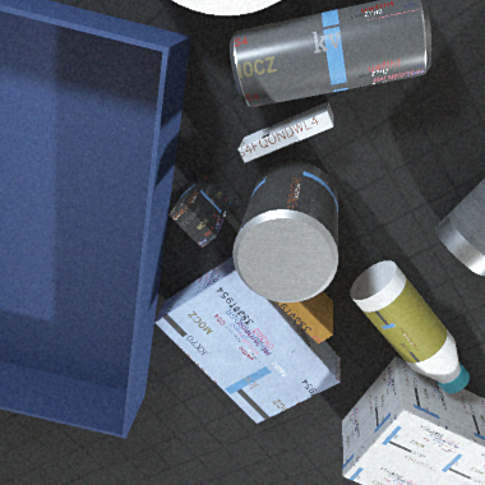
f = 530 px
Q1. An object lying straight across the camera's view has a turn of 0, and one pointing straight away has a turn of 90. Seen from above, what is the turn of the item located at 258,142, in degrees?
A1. 26°

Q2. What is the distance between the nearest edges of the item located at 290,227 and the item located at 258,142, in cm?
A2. 1.8 centimeters

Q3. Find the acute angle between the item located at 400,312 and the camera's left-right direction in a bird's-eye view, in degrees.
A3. 49°

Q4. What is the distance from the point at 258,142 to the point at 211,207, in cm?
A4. 6.7 centimeters

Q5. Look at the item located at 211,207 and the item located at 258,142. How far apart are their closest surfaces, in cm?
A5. 4.5 centimeters

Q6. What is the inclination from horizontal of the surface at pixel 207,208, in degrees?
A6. 90°

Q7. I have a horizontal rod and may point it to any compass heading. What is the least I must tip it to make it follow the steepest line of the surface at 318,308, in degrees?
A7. 90°

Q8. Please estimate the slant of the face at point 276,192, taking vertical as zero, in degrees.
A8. 0°

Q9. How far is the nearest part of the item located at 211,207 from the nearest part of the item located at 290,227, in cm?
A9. 2.0 centimeters

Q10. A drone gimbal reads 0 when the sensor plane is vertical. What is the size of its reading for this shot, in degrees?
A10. 61°

